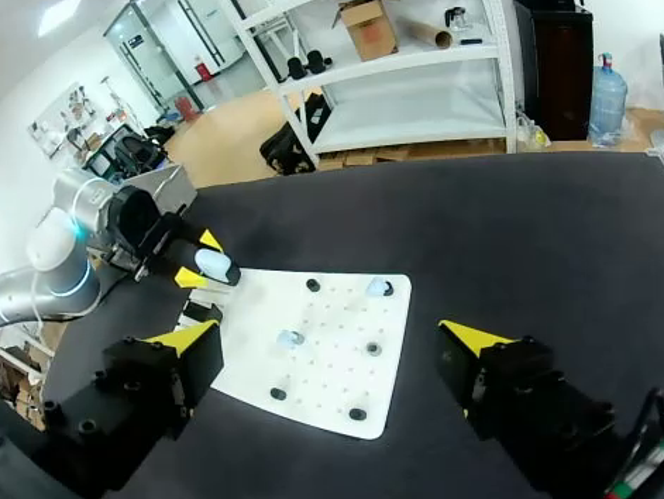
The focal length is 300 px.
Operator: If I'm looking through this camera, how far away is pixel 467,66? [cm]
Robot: That's 135.9 cm.
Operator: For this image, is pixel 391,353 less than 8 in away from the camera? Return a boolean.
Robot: False
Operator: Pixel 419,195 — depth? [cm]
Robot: Looks like 34.7 cm.
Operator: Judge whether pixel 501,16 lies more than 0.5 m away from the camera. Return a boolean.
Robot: True
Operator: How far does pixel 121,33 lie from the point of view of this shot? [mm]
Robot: 2621 mm from the camera.
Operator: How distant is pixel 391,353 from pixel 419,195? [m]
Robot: 0.193 m
